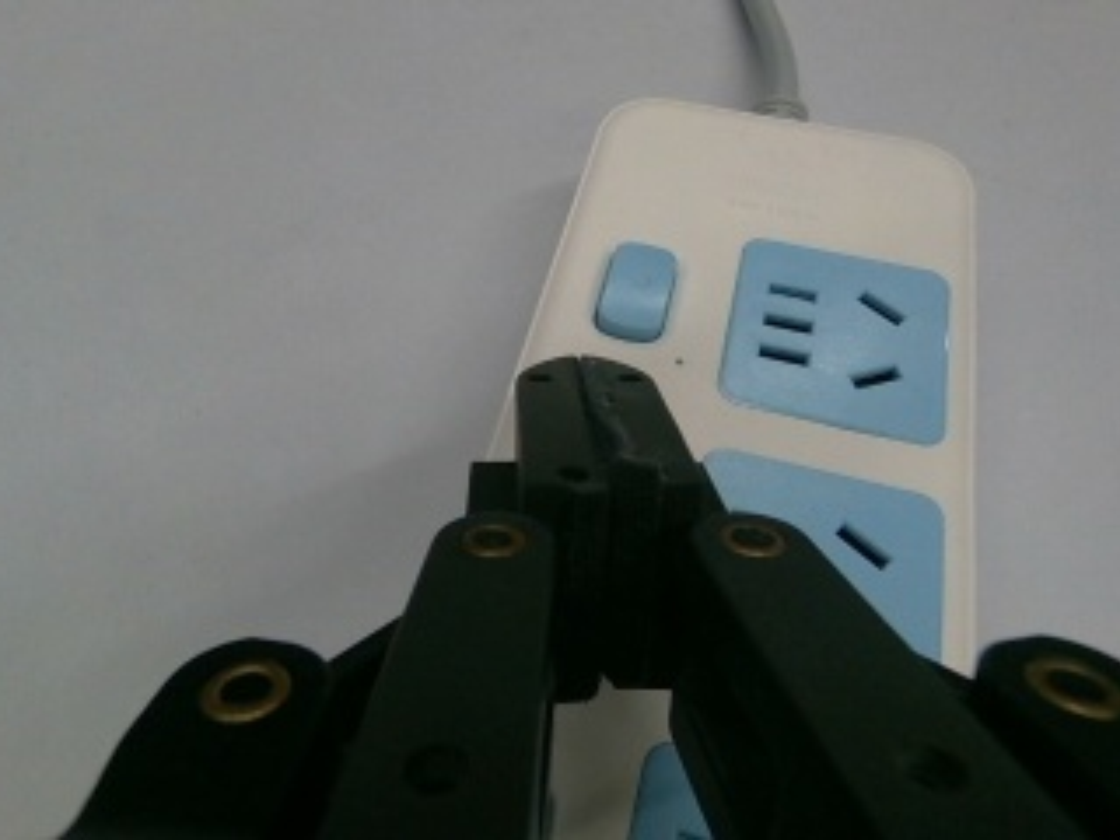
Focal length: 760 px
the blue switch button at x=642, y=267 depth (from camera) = 13 centimetres
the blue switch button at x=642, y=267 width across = 1 centimetre
